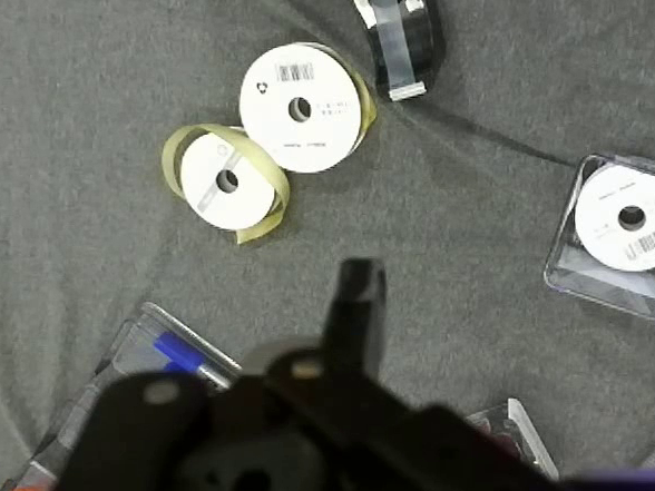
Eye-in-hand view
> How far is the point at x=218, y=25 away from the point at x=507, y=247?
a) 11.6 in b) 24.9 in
a
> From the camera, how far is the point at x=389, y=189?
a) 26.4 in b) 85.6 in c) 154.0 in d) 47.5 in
a
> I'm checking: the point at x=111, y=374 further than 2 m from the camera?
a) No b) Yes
a
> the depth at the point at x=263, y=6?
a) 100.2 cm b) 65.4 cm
b
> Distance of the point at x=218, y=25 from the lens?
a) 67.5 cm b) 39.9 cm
a
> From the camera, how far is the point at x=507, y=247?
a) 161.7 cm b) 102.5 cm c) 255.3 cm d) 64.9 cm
d
